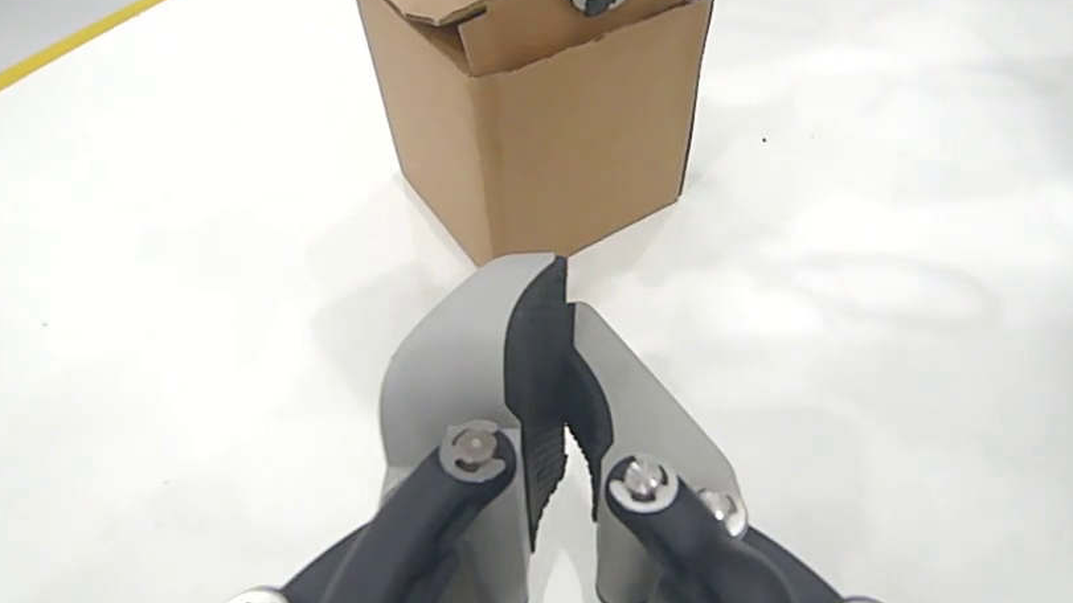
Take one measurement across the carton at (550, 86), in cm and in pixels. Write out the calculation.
Real span ≈ 11.2 cm
Opposite edges: (386, 121), (702, 54)
Span in the image = √((702 - 386)² + (121 - 54)²) = 323 px
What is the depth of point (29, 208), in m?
0.258
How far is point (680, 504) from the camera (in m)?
0.081
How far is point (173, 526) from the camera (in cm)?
17.4
